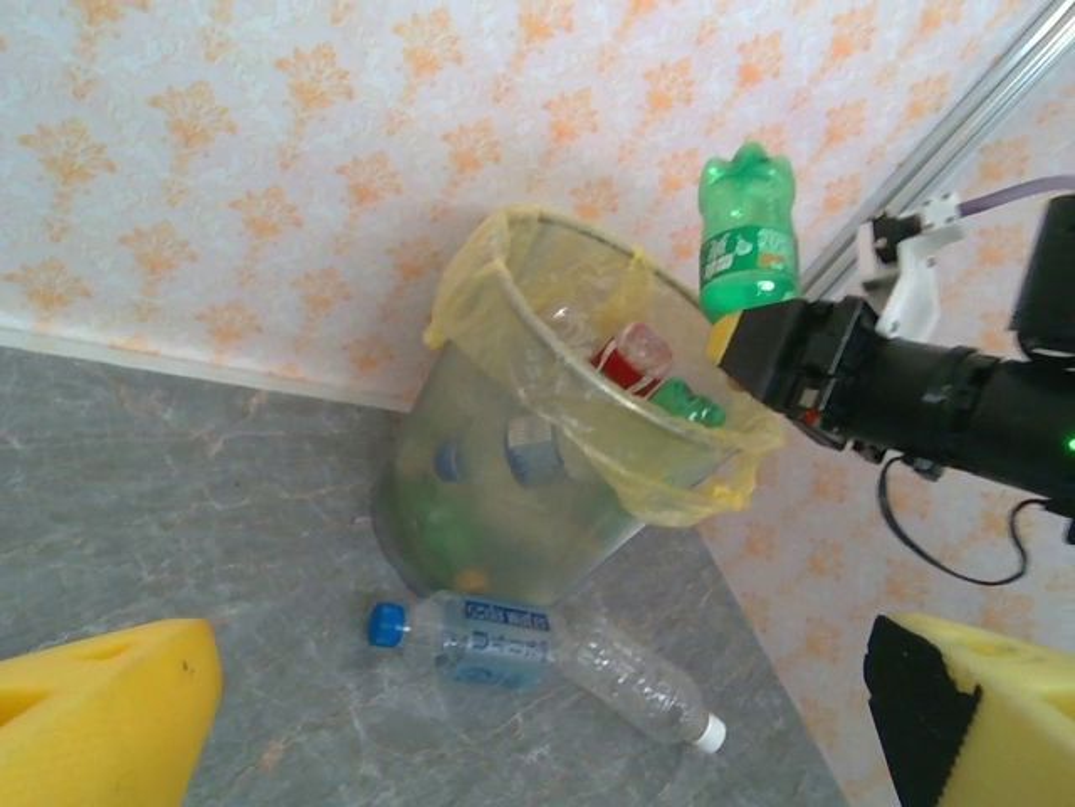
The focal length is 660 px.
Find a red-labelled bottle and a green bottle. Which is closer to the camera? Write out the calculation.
Red-labelled bottle: at (634, 355), depth ≈ 57.7 cm
Green bottle: at (748, 234), depth ≈ 40.7 cm
Compare the depths: 40.7 < 57.7
Closer to the camera: green bottle
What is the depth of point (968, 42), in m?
0.669
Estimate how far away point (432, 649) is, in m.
0.495
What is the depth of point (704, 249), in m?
0.432
